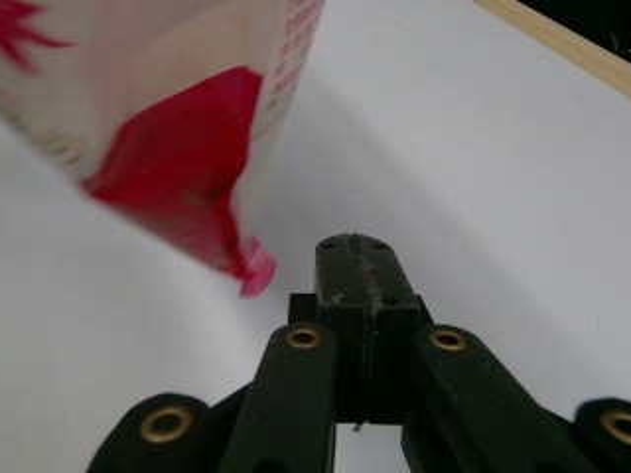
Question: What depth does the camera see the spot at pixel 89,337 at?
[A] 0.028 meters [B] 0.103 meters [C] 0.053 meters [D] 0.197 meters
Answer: [D] 0.197 meters

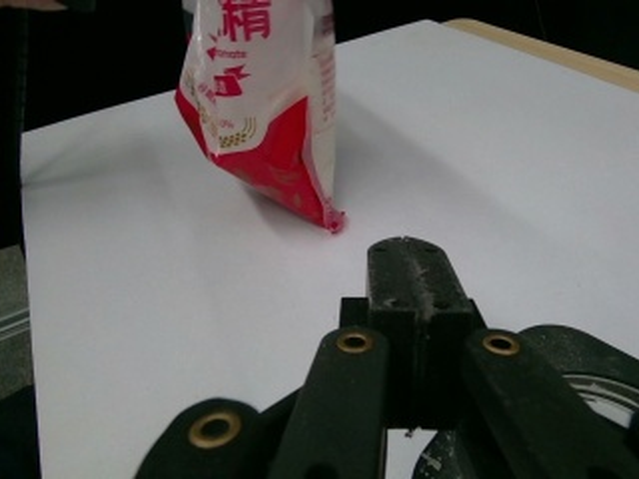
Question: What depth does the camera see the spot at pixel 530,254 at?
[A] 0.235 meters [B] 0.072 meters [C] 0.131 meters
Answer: [A] 0.235 meters

